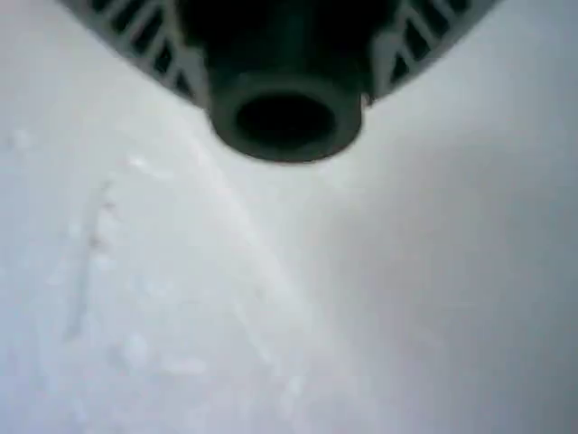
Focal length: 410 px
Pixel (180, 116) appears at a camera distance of fifteen centimetres.
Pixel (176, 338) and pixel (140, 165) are ten centimetres apart.
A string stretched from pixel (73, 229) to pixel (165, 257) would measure four centimetres.
